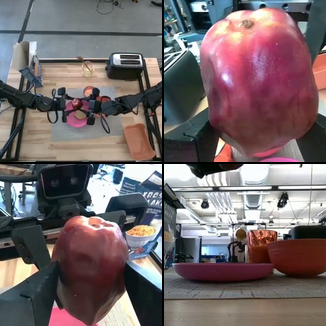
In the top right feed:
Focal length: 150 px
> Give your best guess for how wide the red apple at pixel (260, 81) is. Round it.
roughly 0.05 m
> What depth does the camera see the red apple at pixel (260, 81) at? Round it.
roughly 0.06 m
